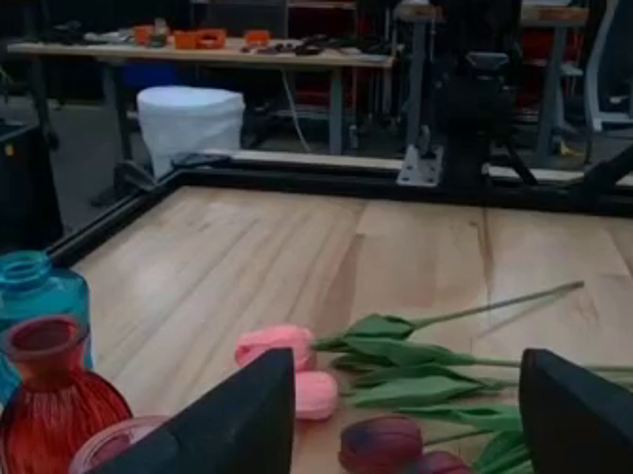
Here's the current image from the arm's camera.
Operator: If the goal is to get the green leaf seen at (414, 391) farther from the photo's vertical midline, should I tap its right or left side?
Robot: left
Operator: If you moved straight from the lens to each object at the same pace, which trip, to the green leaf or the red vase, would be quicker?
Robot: the red vase
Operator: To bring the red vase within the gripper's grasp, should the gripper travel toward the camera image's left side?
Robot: yes
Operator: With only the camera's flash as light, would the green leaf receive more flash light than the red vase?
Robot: no
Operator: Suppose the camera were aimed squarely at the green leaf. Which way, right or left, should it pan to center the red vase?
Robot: left
